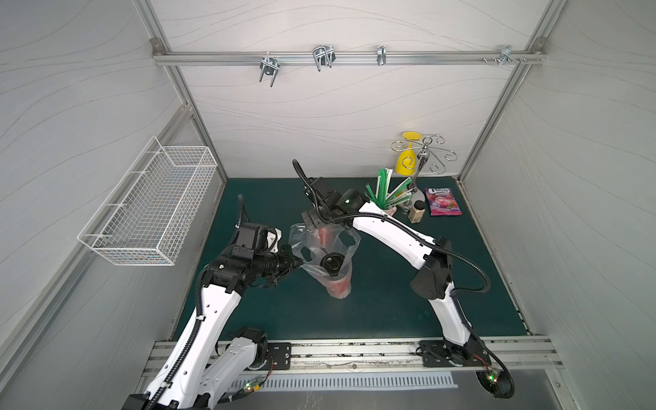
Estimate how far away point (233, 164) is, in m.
1.197
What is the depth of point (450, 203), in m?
1.119
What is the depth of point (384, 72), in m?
0.886
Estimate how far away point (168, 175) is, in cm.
80.0
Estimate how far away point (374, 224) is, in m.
0.564
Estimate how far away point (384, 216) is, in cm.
55.4
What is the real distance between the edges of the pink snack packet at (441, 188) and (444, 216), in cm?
13.9
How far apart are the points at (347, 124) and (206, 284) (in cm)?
79.4
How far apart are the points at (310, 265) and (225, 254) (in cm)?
24.5
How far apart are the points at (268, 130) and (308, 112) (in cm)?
20.0
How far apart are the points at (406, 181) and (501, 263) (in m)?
0.513
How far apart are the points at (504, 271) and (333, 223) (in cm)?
81.3
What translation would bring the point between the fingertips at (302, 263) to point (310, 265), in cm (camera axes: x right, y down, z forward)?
2.2, 0.1, -1.2
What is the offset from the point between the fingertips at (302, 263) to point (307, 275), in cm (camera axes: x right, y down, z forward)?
1.5, 3.0, -1.5
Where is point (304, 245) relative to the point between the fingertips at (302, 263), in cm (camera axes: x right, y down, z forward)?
-0.2, -4.5, 5.2
